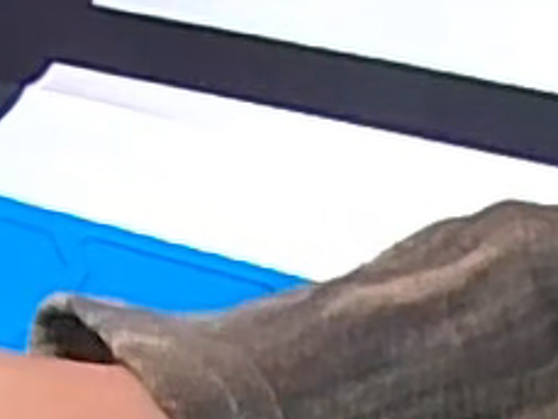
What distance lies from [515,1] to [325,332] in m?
0.284

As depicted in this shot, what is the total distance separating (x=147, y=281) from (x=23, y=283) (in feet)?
0.101

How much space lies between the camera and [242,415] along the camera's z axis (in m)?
0.228

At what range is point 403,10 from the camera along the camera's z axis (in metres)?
0.496

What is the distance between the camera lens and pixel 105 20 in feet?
1.428

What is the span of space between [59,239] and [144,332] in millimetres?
111

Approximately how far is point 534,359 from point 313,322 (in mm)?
40

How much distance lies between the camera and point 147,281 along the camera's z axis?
1.162ft

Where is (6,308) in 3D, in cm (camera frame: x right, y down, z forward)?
(-6.5, 2.4, 34.1)

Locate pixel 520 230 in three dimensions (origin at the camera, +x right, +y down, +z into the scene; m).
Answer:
(0.043, 0.004, 0.269)

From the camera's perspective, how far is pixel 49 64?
16.24 inches

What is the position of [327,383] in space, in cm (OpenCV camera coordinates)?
(0.8, 2.8, 23.8)

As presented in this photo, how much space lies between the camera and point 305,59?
0.429 metres

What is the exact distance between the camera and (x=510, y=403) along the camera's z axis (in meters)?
0.252

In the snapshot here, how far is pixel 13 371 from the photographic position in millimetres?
229

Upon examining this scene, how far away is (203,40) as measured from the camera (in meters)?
0.431
